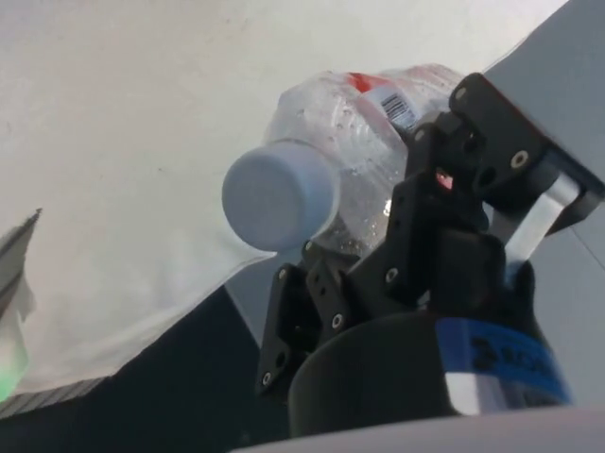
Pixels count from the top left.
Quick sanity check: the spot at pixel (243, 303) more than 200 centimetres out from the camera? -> nope
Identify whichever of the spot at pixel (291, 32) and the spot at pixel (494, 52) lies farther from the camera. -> the spot at pixel (494, 52)
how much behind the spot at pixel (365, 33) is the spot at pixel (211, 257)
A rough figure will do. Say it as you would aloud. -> twenty-six centimetres
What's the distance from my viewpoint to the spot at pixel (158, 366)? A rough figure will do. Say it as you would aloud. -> one hundred seventeen centimetres
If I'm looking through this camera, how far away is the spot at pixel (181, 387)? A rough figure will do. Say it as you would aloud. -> one hundred twenty centimetres
